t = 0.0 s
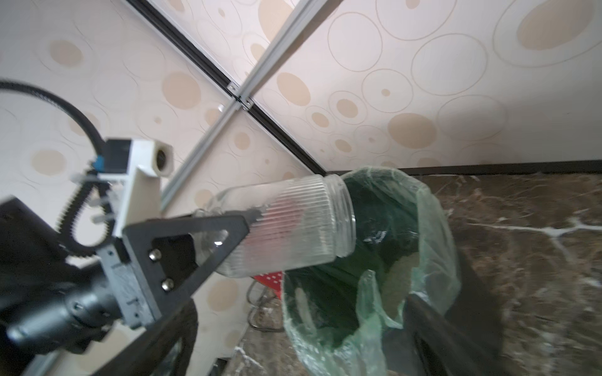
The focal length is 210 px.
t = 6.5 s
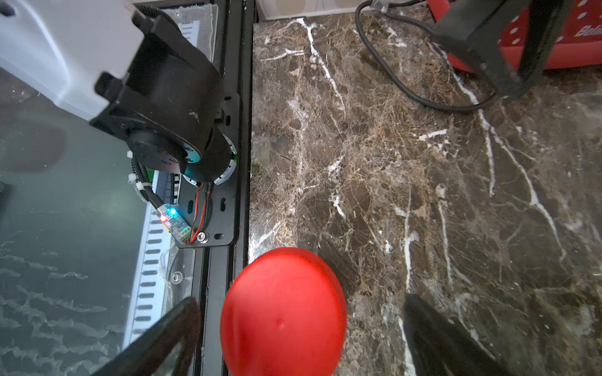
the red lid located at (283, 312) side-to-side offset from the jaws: 8 mm left
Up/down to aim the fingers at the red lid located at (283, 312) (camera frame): down
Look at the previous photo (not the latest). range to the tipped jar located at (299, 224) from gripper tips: 80 mm
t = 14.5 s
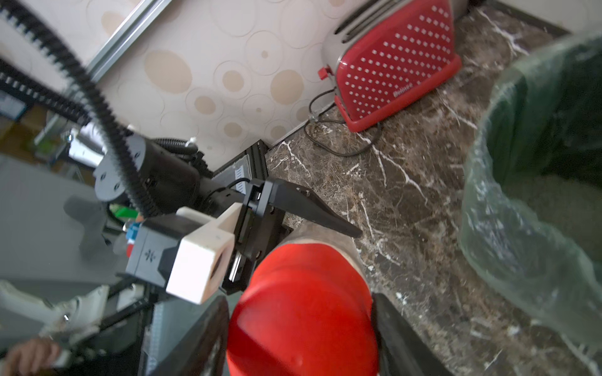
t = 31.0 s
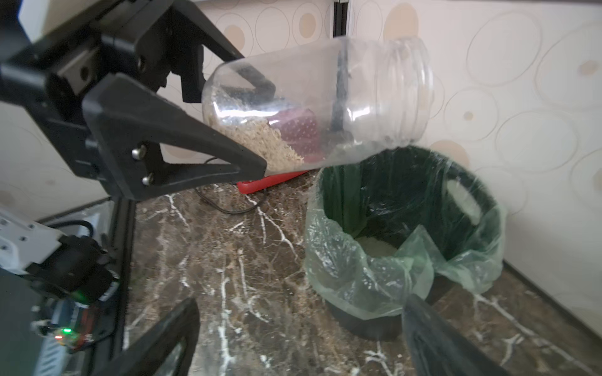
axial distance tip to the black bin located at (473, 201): 159 mm
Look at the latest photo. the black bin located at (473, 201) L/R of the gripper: right
